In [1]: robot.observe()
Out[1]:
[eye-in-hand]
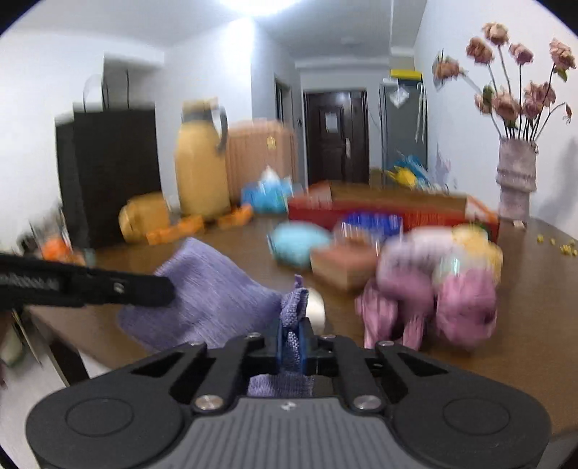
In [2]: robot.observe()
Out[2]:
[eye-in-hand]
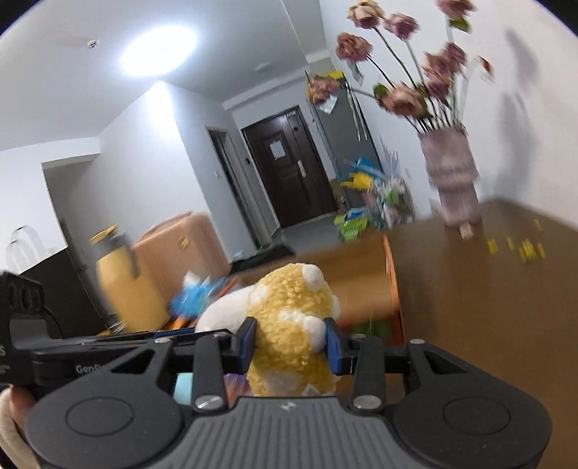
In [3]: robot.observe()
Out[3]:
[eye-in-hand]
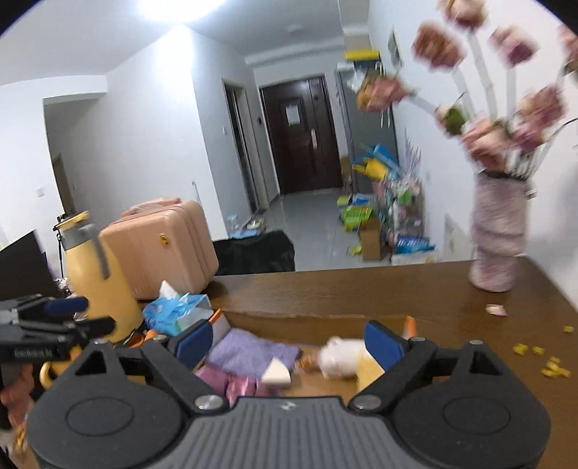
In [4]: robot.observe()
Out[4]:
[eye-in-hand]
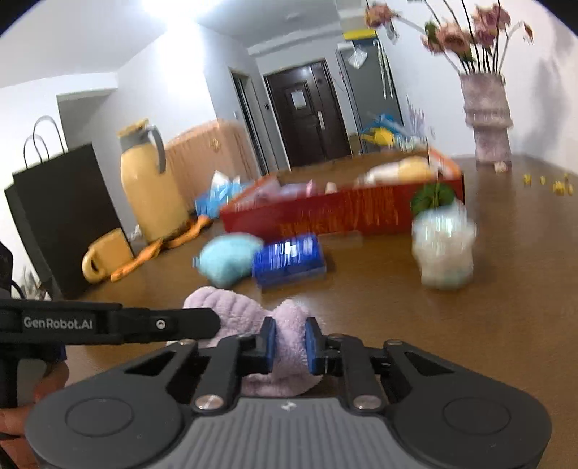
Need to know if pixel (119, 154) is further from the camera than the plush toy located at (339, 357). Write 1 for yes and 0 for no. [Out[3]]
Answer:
1
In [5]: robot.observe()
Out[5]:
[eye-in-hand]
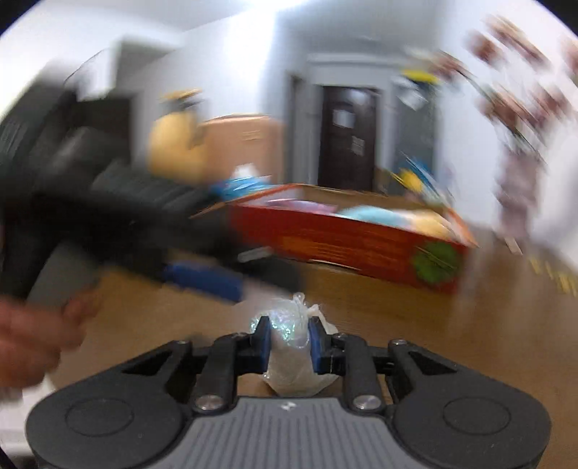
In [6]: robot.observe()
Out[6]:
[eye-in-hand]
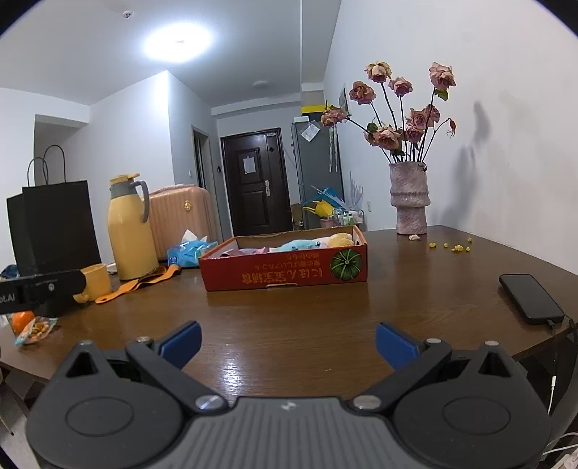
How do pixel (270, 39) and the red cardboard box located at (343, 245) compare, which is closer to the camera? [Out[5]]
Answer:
It's the red cardboard box located at (343, 245).
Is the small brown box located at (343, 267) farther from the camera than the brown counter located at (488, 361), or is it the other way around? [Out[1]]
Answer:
The farther one is the small brown box.
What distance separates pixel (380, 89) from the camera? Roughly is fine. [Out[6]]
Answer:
4 feet.
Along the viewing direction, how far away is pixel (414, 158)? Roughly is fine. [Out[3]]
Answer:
Close to 6 feet.
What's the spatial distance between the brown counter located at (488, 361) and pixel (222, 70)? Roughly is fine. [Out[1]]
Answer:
I get 11 feet.
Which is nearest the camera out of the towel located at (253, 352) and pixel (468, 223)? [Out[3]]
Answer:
It's the towel located at (253, 352).
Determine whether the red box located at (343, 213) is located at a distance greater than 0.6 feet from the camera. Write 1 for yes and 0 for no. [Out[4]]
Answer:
1
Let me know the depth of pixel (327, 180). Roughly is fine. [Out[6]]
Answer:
11 feet.
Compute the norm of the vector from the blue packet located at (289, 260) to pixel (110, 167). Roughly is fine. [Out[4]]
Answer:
approx 13 feet
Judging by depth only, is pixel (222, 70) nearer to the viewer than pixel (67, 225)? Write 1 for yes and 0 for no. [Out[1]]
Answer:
0
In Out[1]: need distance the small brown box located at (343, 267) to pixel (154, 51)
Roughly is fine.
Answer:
13 feet or so.
